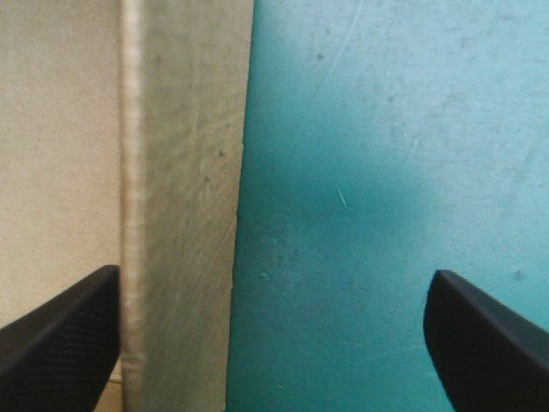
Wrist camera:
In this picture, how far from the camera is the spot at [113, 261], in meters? 0.186m.
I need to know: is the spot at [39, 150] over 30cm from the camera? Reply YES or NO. NO.
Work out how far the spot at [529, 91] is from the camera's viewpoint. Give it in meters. 0.155m.
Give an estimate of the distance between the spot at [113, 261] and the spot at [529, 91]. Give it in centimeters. 17.8cm.
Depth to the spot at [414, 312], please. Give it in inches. 7.0in.
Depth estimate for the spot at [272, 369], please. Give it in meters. 0.192m.
